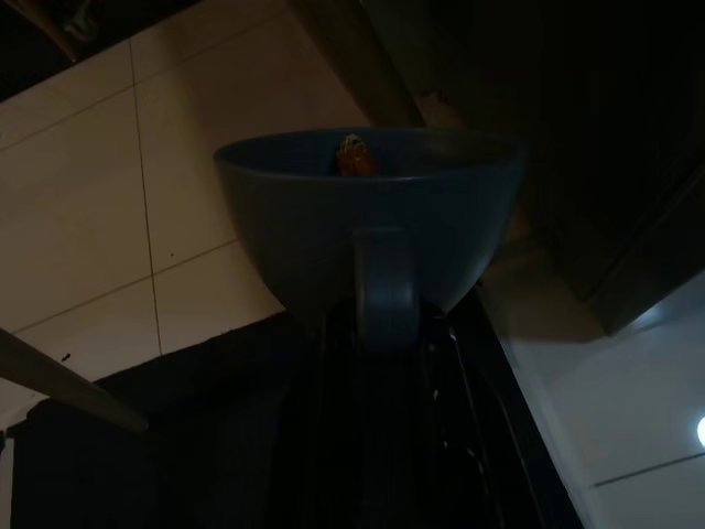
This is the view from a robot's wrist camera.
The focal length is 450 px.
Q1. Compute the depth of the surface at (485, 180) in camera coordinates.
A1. 11.6 centimetres

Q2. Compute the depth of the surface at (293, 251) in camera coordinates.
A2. 12.6 centimetres

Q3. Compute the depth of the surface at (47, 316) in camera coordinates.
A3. 84.7 centimetres

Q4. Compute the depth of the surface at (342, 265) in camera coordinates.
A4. 11.8 centimetres

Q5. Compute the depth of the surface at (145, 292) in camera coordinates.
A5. 82.6 centimetres

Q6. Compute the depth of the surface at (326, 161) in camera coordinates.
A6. 26.2 centimetres

